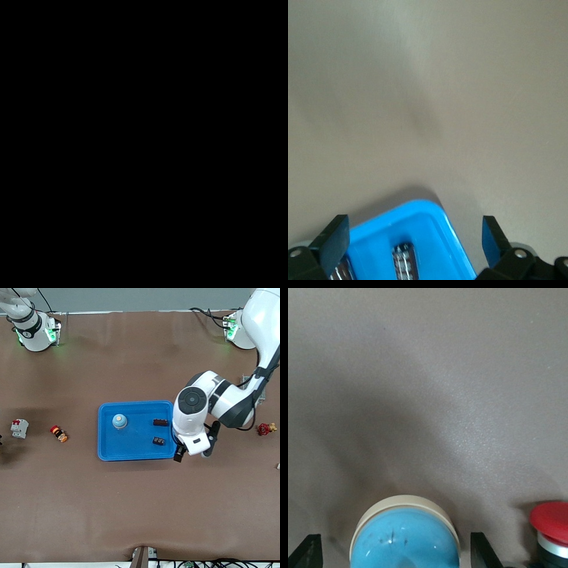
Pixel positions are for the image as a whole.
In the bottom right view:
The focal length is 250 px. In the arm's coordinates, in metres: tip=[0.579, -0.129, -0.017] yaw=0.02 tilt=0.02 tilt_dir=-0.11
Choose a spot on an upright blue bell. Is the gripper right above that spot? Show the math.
Upright blue bell: pixel (404, 548)
Spot straight below the gripper: (396, 537)
Error right in the image ≈ 0.005 m
Error up in the image ≈ 0.016 m (as if seen from straight overhead; perspective puts the point's pixel below the landing spot)
Image right, in the arm's axes = (cos(yaw), sin(yaw)) = (cos(0.02), sin(0.02)) = (1.000, 0.020)
Image up, in the arm's axes = (-sin(yaw), cos(yaw)) = (-0.020, 1.000)
Move = error right * image right + error up * image up = 0.005 * (1.000, 0.020) + 0.016 * (-0.020, 1.000) = (0.005, 0.016) m
Goal = tip + move = (0.579, -0.129) + (0.005, 0.016) = (0.584, -0.113) m
Distance to move = sqrt(0.005^2 + 0.016^2) = 0.017 m
Lined up (within 0.02 m)? 0.017 < 0.02, so yes
